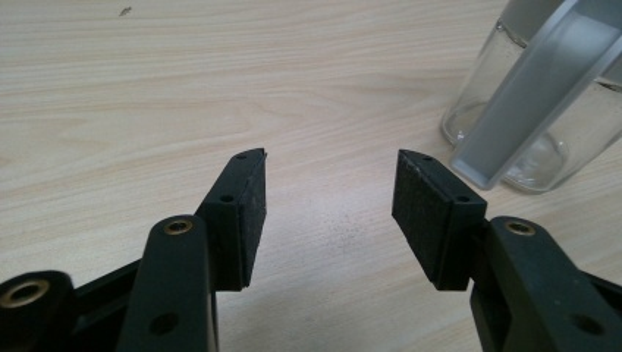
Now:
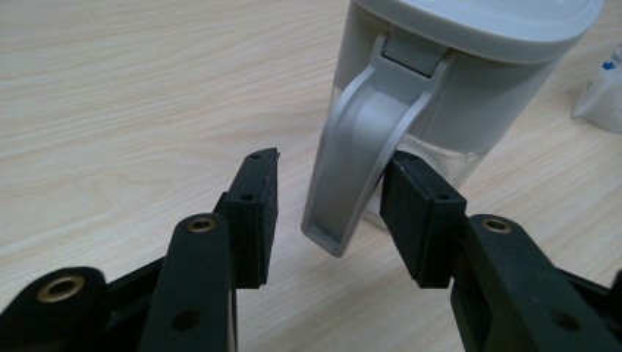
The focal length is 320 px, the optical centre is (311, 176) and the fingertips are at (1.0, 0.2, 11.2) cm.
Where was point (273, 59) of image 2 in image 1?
[387, 30]
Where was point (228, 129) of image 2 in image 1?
[350, 82]
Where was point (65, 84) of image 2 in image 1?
[202, 27]
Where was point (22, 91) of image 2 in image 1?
[168, 29]
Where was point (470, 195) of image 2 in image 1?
[594, 172]
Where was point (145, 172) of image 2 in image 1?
[280, 105]
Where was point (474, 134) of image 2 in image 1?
out of view
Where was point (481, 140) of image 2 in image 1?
out of view
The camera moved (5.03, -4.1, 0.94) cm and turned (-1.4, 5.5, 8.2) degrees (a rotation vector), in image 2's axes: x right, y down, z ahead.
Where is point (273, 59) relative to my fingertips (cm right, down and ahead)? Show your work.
In image 1: (387, 30)
Lens distortion: small
Without the rotation = (387, 30) rotated by (1.4, -5.5, -8.2) degrees = (334, 16)
Parallax in x = 334 - 273 = 61 px
Pixels from centre = 334 - 311 = 23 px
Depth = (focal length * move right - pixels from centre * move ahead) / parallax = (320 * 5.03 - 23 * 0.94) / 61 = (1609.6 - 21.62) / 61 = 1587.98 / 61 = 26.0 cm
Right of the camera = (x - centre x) * depth / focal length = (273 - 311) * 26.0 / 320 = -3.1 cm
Down from the camera = (y - centre y) * depth / focal length = (59 - 176) * 26.0 / 320 = -9.5 cm
From the fingertips = (right, down, depth) - fingertips = (-3.1, -9.5, 26.0) - (1.0, 0.2, 11.2) = (-4.1, -9.7, 14.8) cm
Is that point where the fingertips would close? no
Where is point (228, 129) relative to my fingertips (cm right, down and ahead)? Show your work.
In image 1: (350, 82)
Lens distortion: small
Without the rotation = (350, 82) rotated by (1.4, -5.5, -8.2) degrees = (305, 72)
Parallax in x = 305 - 228 = 77 px
Pixels from centre = 305 - 311 = -6 px
Depth = (focal length * move right - pixels from centre * move ahead) / parallax = (320 * 5.03 - (-6) * 0.94) / 77 = (1609.6 - (-5.64)) / 77 = 1615.24 / 77 = 21.0 cm
Right of the camera = (x - centre x) * depth / focal length = (228 - 311) * 21.0 / 320 = -5.4 cm
Down from the camera = (y - centre y) * depth / focal length = (129 - 176) * 21.0 / 320 = -3.1 cm
From the fingertips = (right, down, depth) - fingertips = (-5.4, -3.1, 21.0) - (1.0, 0.2, 11.2) = (-6.4, -3.3, 9.8) cm
Is that point where the fingertips would close? no
